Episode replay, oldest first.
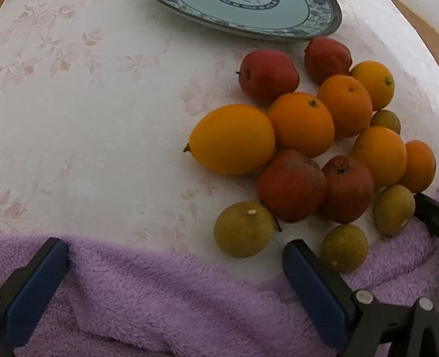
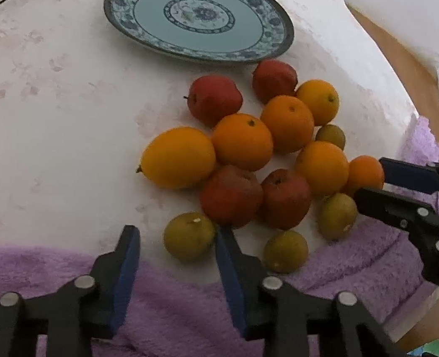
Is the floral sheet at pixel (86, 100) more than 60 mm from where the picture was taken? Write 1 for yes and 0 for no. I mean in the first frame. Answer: 1
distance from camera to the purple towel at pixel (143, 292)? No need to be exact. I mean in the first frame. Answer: Roughly 92 mm
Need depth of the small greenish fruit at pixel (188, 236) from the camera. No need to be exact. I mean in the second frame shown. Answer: Roughly 113 mm
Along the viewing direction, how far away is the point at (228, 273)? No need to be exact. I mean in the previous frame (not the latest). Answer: Roughly 111 mm
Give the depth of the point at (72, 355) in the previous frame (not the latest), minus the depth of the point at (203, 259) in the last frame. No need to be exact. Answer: -58 mm
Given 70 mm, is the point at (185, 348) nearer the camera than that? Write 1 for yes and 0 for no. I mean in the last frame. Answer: 0
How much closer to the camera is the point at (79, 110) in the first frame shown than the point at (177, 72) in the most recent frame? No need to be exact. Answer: 48 mm
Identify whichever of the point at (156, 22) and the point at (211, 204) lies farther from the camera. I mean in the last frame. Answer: The point at (156, 22)
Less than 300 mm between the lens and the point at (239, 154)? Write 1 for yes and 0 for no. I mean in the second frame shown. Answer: 1
